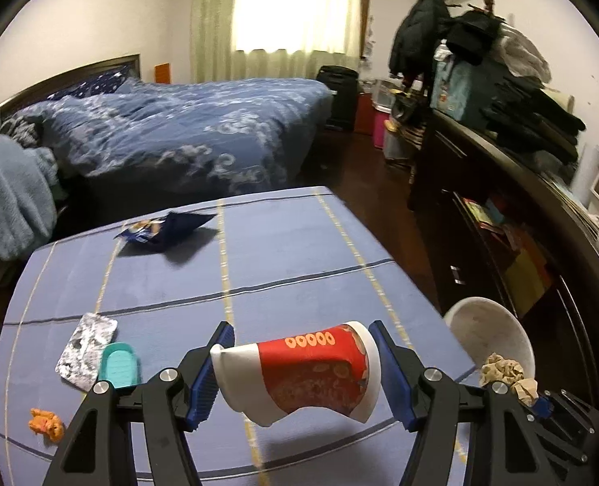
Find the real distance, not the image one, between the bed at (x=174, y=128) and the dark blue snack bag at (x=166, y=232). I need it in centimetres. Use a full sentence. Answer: Going straight from the bed at (x=174, y=128) to the dark blue snack bag at (x=166, y=232) covers 37.3 cm.
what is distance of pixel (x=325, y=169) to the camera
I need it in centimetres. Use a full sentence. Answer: Relative to the camera, pixel (x=325, y=169) sits at a depth of 171.6 cm.
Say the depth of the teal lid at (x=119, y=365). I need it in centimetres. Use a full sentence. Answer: Relative to the camera, the teal lid at (x=119, y=365) sits at a depth of 15.5 cm.
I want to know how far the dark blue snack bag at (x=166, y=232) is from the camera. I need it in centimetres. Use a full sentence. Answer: The camera is separated from the dark blue snack bag at (x=166, y=232) by 26.3 cm.
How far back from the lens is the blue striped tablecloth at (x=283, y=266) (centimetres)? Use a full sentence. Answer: Seen from the camera, the blue striped tablecloth at (x=283, y=266) lies at a depth of 27.5 cm.
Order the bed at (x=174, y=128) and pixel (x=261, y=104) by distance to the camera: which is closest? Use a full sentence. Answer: Of pixel (x=261, y=104) and the bed at (x=174, y=128), the one nearer the lens is the bed at (x=174, y=128).
